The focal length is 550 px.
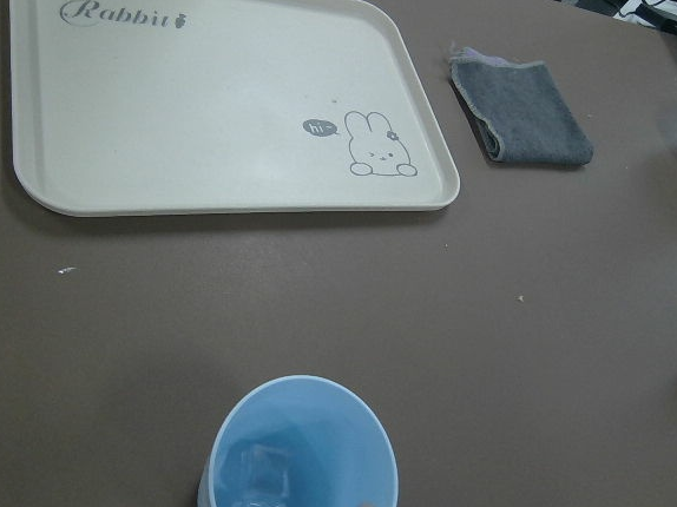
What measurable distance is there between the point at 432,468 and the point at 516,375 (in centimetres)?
9.8

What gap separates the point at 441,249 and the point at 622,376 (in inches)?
6.61

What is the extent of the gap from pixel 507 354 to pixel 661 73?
519mm

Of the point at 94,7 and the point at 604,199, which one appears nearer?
the point at 94,7

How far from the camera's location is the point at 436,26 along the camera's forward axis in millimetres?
552

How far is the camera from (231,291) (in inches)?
12.76

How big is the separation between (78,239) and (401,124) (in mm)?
269

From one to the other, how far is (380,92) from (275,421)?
0.307 m

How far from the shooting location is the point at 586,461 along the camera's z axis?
36.5 cm

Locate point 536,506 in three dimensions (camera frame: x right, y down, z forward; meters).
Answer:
(0.120, 0.154, 0.333)

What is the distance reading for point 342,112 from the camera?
43.6 centimetres

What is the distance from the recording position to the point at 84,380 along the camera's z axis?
269 millimetres

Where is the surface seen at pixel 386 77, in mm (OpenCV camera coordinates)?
(41, -152, 479)

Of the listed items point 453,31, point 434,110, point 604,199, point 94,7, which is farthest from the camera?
point 453,31

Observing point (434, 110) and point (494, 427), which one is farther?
point (434, 110)

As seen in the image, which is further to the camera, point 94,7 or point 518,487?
point 94,7

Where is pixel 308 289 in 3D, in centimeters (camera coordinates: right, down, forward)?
(-1.9, 2.3, 34.6)

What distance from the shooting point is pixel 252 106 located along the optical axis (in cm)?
40.2

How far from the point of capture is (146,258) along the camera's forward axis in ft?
1.028

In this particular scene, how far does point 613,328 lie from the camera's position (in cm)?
43.8

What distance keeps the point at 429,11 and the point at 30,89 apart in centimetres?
38.8

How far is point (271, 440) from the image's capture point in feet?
0.887

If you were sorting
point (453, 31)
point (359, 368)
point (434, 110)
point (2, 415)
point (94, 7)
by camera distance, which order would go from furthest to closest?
point (453, 31), point (434, 110), point (94, 7), point (359, 368), point (2, 415)
